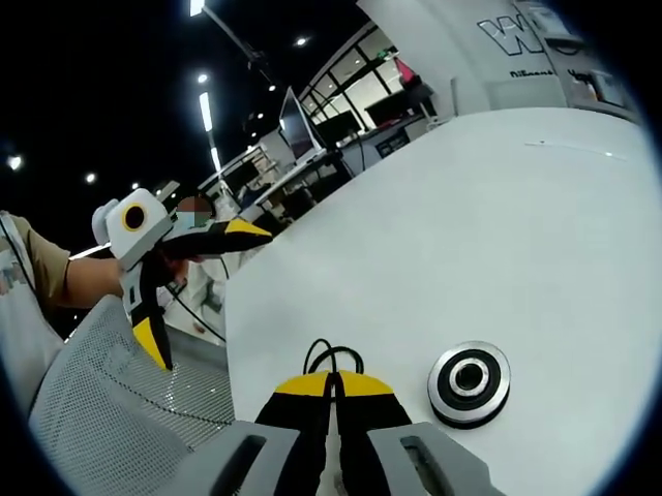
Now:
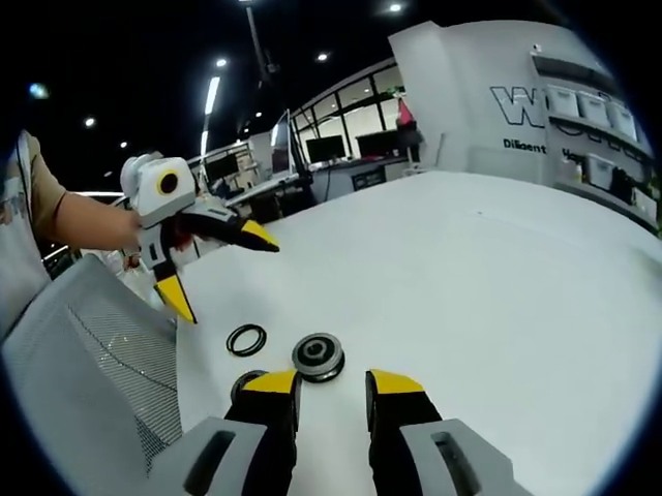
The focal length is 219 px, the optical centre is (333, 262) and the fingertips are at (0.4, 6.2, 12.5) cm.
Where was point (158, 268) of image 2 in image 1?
[135, 311]
